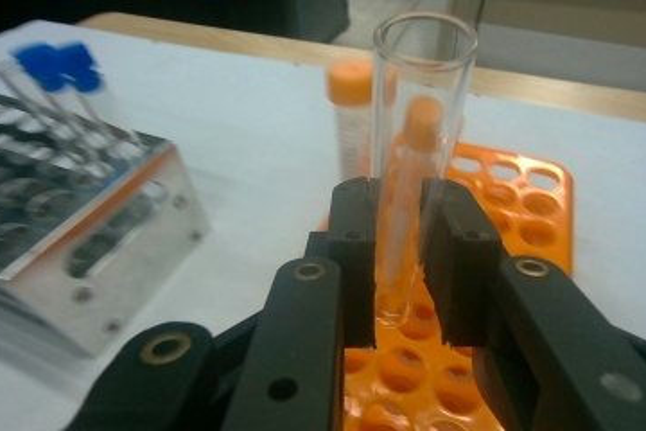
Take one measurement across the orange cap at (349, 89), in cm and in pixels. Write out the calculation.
Actual size ≈ 1.8 cm
Edges: (349, 60), (349, 105)
Apparent size = 105 − 60 = 45 px
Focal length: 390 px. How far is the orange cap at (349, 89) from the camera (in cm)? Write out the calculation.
Depth = focal length × actual size / apparent size = 390 × 1.8 / 45 = 15.6 cm
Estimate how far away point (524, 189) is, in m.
0.221
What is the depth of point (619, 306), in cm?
22.5
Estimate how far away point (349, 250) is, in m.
0.075
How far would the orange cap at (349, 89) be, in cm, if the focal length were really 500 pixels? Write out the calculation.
Depth = focal length × actual size / apparent size = 500 × 1.8 / 45 = 20.0 cm
